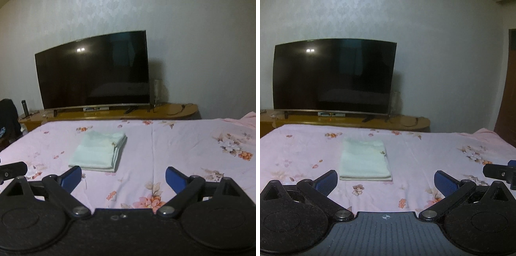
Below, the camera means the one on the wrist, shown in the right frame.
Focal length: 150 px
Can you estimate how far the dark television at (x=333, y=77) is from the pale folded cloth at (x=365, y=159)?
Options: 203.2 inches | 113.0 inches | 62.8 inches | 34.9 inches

34.9 inches

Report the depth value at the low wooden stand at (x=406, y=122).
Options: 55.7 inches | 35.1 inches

55.7 inches

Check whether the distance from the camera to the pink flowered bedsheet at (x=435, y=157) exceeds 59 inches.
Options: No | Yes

No

